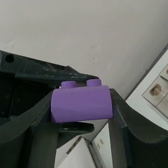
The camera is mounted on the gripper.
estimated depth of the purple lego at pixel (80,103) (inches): 4
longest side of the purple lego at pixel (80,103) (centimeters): 3
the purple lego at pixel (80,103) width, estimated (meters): 0.02
